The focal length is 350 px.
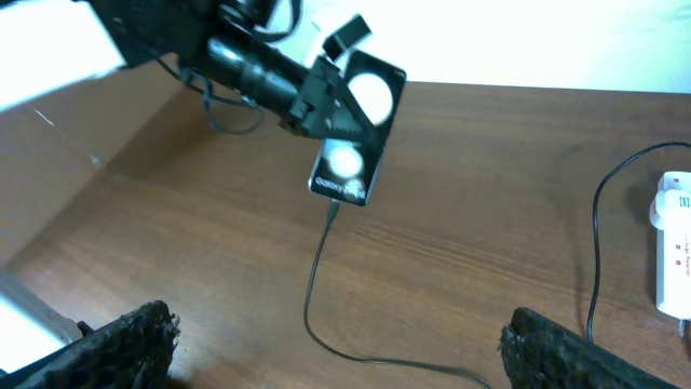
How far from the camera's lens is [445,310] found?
48.2cm

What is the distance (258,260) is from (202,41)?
1.332ft

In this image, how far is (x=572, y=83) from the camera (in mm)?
659

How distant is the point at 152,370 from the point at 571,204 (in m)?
0.591

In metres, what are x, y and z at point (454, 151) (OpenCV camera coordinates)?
(0.207, -0.078, 0.651)

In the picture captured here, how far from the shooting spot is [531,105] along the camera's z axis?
0.669 meters

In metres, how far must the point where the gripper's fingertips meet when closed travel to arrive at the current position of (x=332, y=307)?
0.456

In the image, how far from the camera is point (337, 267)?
1.865ft

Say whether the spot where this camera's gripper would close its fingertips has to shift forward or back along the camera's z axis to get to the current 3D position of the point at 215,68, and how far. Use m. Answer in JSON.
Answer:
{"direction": "forward", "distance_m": 0.223}

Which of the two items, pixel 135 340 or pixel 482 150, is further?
pixel 482 150

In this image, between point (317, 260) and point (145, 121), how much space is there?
2.525ft

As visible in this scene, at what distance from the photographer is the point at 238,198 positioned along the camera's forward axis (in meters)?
0.729

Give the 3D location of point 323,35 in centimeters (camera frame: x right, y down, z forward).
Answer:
(-1.9, -15.9, 34.9)

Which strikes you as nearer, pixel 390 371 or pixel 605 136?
pixel 390 371

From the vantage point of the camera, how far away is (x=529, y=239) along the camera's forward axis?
20.12 inches

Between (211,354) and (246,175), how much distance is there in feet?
1.209

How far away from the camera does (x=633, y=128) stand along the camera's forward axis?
580 millimetres

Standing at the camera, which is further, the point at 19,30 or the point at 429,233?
the point at 429,233

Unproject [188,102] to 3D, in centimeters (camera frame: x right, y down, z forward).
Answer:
(-45.8, -27.3, 103.9)

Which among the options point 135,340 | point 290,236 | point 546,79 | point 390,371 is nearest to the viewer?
point 135,340

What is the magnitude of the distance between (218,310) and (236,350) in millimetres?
81

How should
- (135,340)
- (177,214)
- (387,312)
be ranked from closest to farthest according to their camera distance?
(135,340) → (387,312) → (177,214)

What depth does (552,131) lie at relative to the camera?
61.9cm

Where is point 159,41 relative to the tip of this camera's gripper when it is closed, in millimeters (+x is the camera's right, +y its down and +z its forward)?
(-143, -154, 177)

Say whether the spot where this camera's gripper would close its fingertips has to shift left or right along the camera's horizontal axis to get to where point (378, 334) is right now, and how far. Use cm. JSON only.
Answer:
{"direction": "right", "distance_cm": 5.0}

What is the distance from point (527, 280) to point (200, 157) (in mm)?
738

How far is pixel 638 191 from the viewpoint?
510mm
